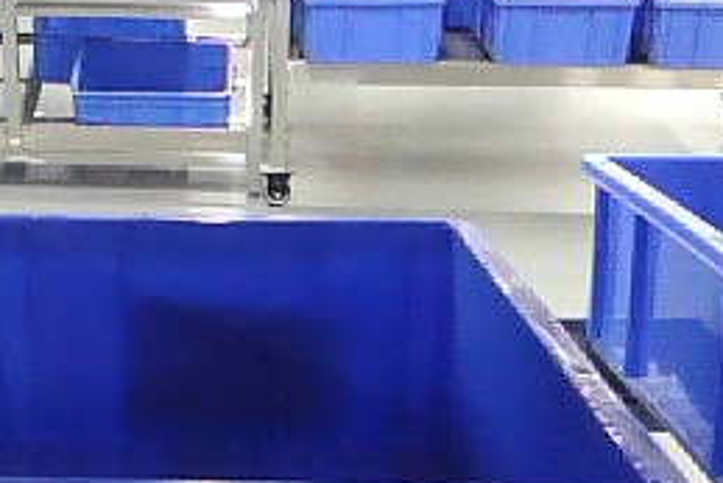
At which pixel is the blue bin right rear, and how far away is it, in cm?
(716, 302), 94.0 cm
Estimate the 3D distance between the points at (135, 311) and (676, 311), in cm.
39.5
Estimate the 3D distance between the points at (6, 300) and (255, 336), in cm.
17.7
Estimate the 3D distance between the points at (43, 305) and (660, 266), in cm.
46.3
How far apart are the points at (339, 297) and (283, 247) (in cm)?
5.3
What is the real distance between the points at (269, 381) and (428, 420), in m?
0.12
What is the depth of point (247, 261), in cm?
95.9
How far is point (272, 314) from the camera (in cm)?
96.7
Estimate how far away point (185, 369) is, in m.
0.98
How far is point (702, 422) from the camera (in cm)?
96.1
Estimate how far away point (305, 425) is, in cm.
98.8
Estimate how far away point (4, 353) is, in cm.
98.1
